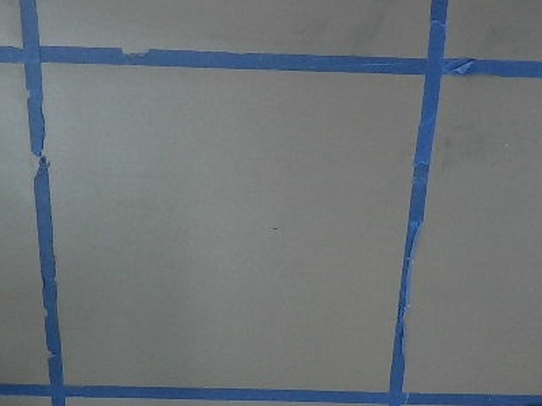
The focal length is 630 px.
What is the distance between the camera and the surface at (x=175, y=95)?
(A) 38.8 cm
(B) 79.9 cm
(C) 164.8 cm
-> (A)
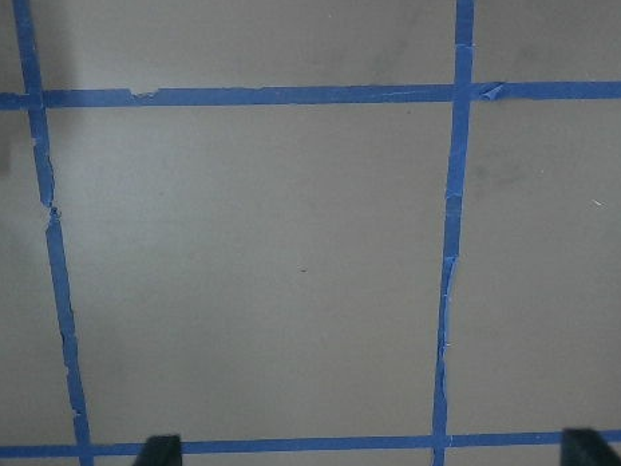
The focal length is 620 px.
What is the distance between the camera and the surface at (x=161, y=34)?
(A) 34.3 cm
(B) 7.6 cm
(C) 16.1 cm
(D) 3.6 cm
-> (A)
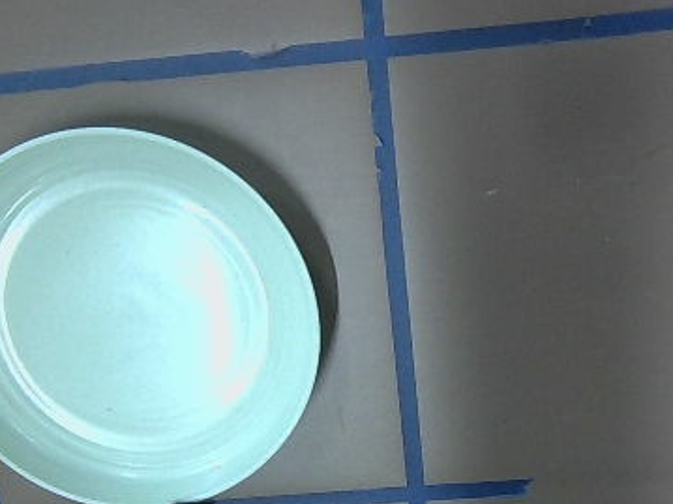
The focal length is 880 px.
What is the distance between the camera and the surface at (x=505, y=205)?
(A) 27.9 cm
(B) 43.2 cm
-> (B)
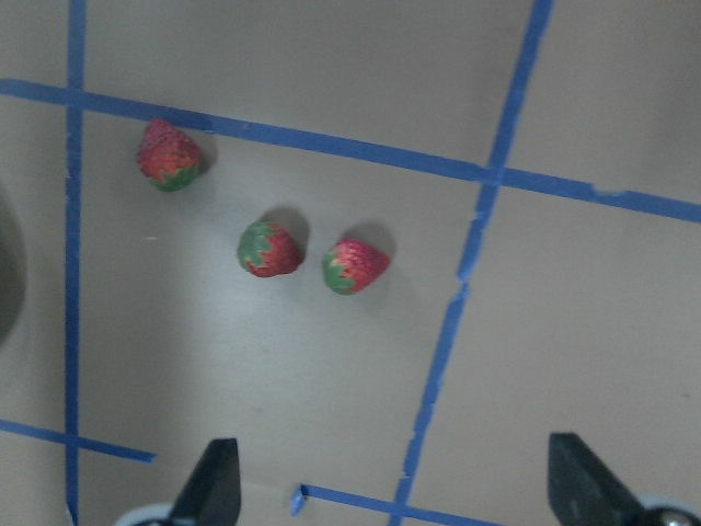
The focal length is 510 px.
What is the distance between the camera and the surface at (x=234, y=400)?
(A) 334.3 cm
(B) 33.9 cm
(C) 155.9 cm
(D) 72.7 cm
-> (B)
